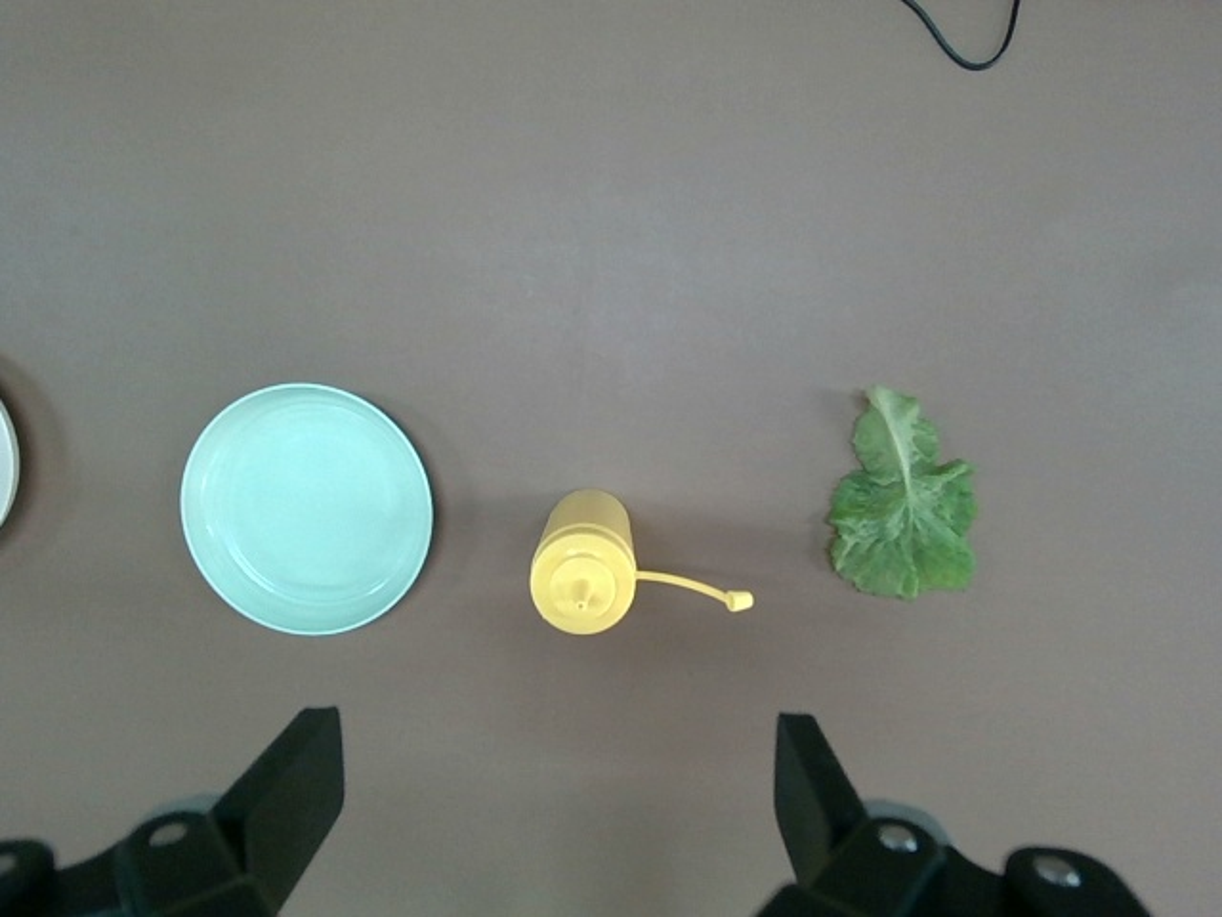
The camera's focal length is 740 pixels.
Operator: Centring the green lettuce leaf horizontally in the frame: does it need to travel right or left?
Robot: left
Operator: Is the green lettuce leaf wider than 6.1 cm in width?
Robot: yes
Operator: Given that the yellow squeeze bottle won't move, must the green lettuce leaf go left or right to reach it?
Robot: left
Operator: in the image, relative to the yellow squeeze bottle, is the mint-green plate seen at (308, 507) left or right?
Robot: left
